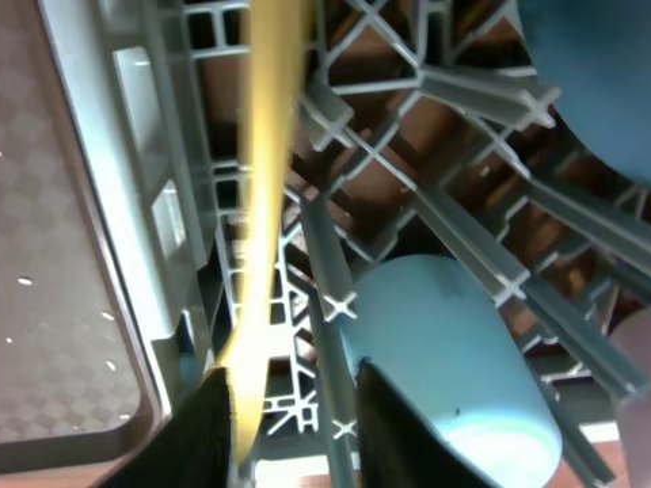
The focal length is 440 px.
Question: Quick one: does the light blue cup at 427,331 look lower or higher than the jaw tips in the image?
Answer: The light blue cup at 427,331 is higher in the image.

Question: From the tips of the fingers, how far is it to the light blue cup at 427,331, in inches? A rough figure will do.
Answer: Roughly 4 inches.

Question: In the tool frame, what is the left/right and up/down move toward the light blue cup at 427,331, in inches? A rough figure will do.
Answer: Right 2 inches / down 1 inch.

